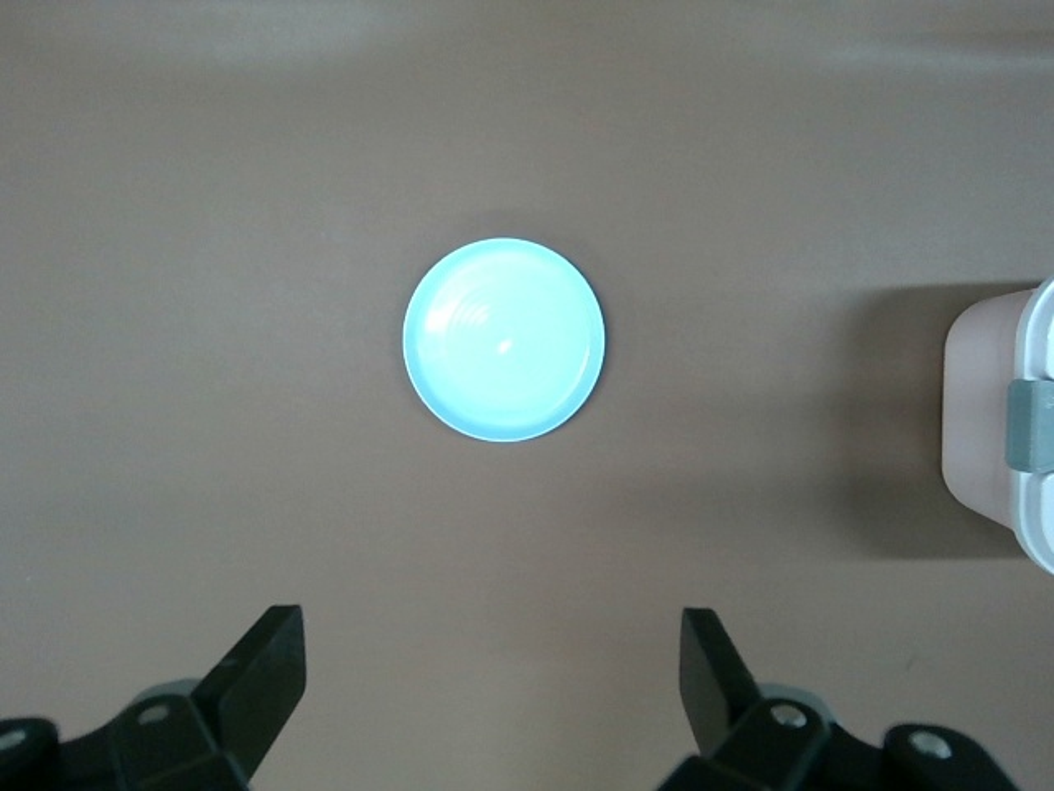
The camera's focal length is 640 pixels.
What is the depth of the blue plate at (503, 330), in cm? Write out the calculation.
Physical span ≈ 18.5 cm
Edge pixels: (503, 239), (503, 440)
Span in pixels = 440 - 239 = 201 px
Distance from the camera = focal length * physical span / span in pixels = 640 * 18.5 / 201 = 58.9 cm
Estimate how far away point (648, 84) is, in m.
0.58
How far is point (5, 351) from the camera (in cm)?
62.1
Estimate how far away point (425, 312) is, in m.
0.60
